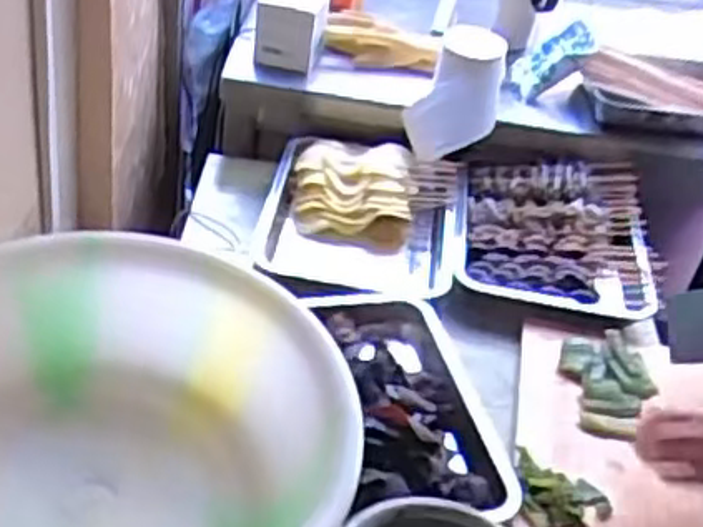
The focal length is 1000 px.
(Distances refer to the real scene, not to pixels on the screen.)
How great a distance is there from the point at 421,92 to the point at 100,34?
0.536 meters

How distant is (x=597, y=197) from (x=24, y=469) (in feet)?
3.169

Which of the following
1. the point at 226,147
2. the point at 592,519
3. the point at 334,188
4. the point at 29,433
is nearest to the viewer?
the point at 29,433

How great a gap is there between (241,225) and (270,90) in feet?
0.747

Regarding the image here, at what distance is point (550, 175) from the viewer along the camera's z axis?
1526 millimetres

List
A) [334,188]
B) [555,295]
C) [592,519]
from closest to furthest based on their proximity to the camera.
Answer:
[592,519]
[555,295]
[334,188]

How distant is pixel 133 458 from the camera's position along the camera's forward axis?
2.914 feet

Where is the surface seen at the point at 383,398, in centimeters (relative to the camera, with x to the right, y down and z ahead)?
(3.5, 15.2, 113.7)

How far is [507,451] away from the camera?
1134 millimetres

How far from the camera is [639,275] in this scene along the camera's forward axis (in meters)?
1.406

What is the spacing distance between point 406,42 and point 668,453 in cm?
86.0

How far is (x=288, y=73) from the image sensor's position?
1616 millimetres

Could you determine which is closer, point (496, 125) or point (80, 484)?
point (80, 484)

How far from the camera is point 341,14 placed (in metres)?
1.690

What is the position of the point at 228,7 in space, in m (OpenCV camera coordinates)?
(-0.222, -0.464, 1.780)

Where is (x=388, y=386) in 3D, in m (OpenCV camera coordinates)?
(0.041, 0.141, 1.154)

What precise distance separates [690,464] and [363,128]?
0.768m

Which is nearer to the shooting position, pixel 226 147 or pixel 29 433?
pixel 29 433

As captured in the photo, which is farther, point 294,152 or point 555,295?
point 294,152

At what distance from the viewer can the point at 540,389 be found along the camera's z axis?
4.025 feet

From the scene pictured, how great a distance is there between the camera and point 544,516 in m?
1.064

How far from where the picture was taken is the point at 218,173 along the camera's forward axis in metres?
1.601

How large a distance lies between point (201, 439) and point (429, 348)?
385 millimetres
